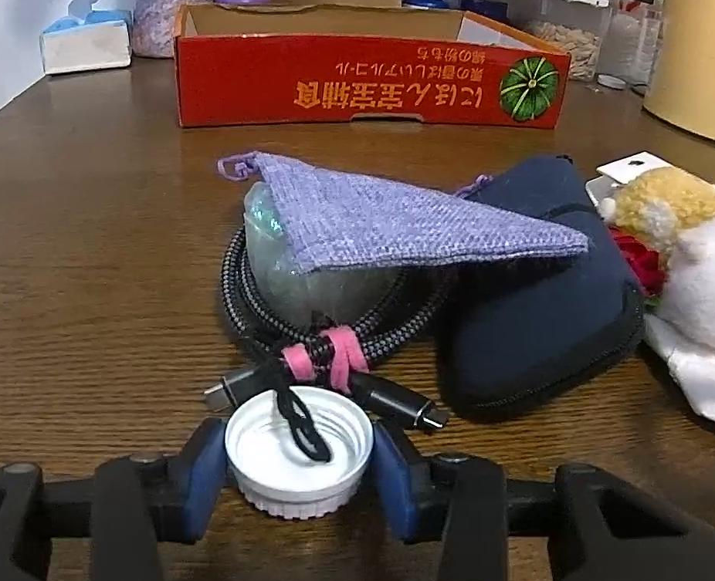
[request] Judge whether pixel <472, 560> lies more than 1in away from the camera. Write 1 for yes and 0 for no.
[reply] 1
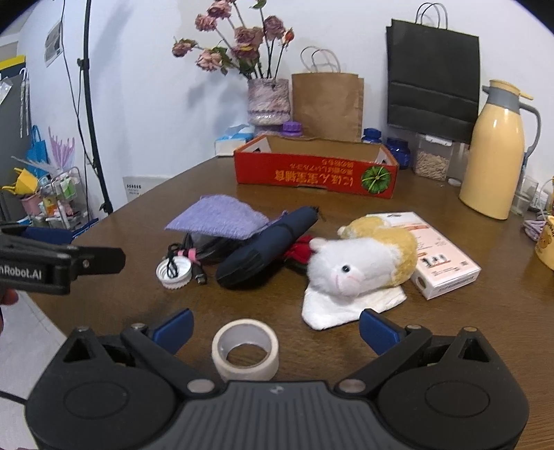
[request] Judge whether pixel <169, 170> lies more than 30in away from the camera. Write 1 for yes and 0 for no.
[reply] 1
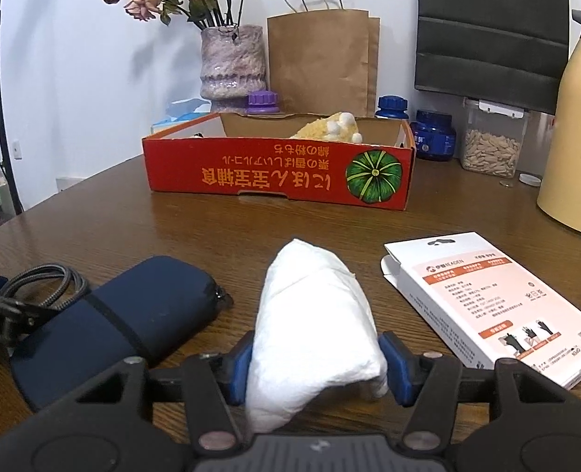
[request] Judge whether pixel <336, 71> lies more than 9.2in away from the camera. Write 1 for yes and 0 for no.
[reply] 1
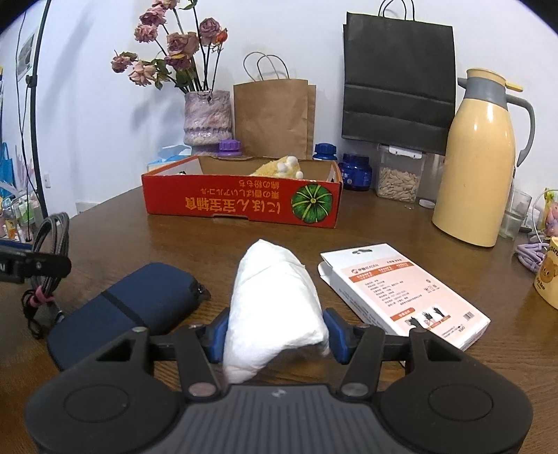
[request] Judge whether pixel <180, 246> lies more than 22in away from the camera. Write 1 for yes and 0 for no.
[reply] 0
